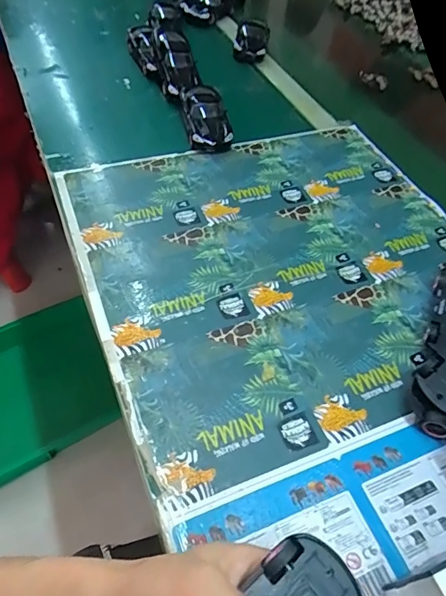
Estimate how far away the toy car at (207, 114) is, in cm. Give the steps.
Opposite edges: (197, 85), (215, 151)
Physical span ~ 9.8 cm
Span in the image = sqrt((215 - 197)**2 + (151 - 85)**2) = 68 px
Focal length ~ 440 px
Distance = focal length * physical span / span in the image = 440 * 9.8 / 68 = 63.4 cm
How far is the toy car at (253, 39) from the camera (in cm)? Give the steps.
Opposite edges: (251, 19), (251, 64)
Physical span ~ 8.2 cm
Span in the image = 64 - 19 = 45 px
Distance = focal length * physical span / span in the image = 440 * 8.2 / 45 = 80.2 cm
